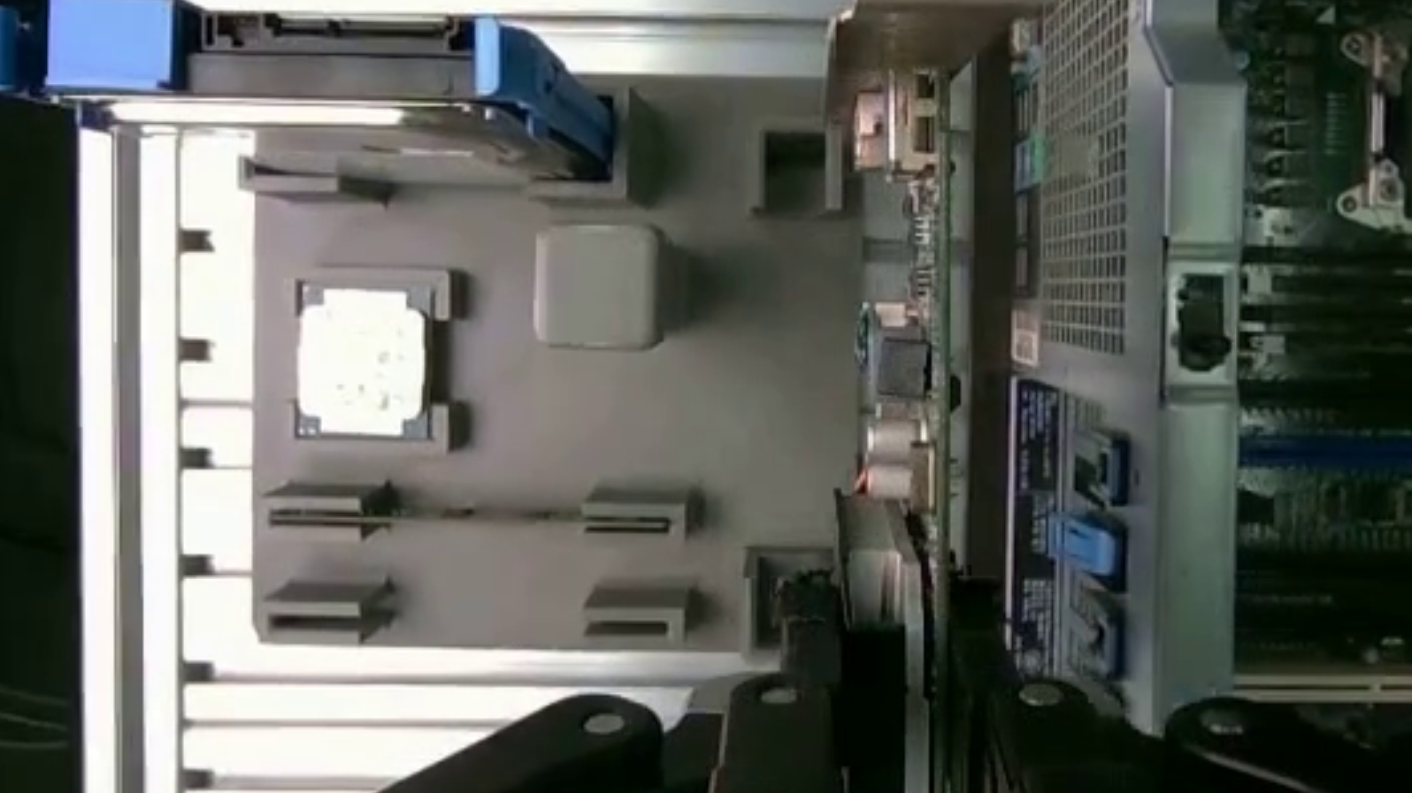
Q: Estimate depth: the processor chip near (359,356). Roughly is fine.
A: Around 36 centimeters
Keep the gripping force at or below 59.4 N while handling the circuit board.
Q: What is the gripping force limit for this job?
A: 59.4 N
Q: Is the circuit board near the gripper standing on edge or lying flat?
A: It is standing on edge.
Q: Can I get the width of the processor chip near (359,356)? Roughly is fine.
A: Around 4 centimeters
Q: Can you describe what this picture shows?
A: A black gripper is close to an upright circuit board, between a grey holder with computer parts on the left and a metal computer chassis with exposed electronics on the right.
